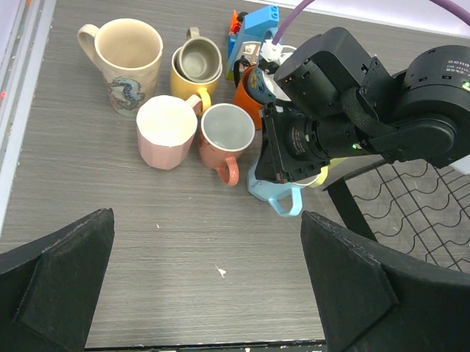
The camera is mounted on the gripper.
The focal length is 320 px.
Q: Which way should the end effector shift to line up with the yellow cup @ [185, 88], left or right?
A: left
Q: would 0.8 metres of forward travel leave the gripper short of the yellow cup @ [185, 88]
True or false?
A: false
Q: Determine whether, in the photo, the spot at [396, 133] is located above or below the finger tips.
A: above
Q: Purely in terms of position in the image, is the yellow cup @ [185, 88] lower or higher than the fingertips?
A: higher
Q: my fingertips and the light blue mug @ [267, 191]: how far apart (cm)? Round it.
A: approx. 36 centimetres
